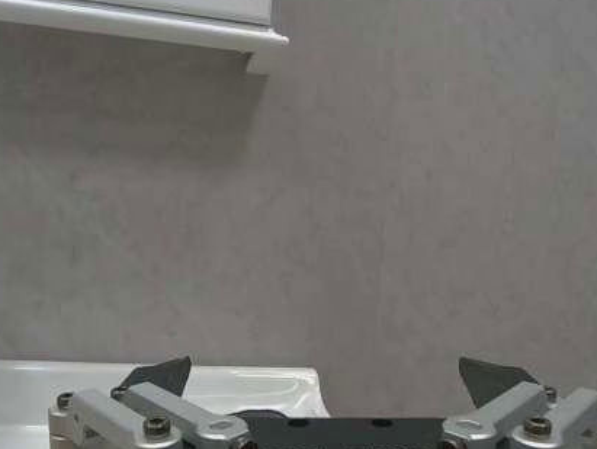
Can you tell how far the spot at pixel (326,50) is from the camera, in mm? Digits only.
715
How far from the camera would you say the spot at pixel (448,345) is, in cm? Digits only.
76.1
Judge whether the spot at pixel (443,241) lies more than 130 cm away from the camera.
no
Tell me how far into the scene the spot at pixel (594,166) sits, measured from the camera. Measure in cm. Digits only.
80.0
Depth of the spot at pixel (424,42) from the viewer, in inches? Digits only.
29.2
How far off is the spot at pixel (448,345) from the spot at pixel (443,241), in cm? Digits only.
14.1
